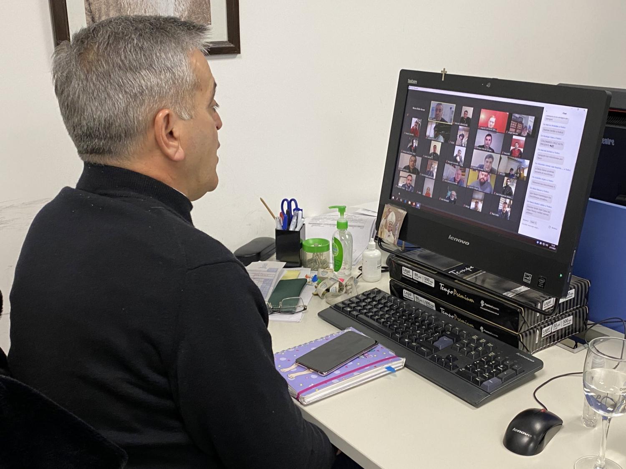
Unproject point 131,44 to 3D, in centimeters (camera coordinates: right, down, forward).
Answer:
(-30, -32, 103)

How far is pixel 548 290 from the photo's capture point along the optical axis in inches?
50.6

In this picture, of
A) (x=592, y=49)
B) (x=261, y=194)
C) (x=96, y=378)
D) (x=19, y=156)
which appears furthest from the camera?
(x=592, y=49)

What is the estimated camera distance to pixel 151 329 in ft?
2.91

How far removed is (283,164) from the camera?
6.95 feet

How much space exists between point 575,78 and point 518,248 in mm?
1934

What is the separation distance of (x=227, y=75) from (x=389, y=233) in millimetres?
726

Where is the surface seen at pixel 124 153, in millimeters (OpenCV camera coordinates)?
(-313, -135, 1027)

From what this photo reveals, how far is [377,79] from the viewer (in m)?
2.26

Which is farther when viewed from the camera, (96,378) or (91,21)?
(91,21)

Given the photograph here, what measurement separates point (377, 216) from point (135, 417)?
908 millimetres

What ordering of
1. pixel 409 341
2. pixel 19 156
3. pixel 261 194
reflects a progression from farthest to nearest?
pixel 261 194 > pixel 19 156 > pixel 409 341

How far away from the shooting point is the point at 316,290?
5.45 feet

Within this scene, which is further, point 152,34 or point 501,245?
point 501,245

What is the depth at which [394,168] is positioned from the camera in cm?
161

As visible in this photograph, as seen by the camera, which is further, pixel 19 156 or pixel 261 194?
pixel 261 194

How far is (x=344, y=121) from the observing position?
222 cm

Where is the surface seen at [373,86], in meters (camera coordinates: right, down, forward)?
(0.22, -0.54, 2.26)

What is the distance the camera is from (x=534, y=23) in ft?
8.69

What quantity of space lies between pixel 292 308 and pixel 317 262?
1.02 feet

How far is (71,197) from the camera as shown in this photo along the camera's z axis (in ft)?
3.33

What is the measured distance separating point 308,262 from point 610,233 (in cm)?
83

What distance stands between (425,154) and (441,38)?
1047 mm
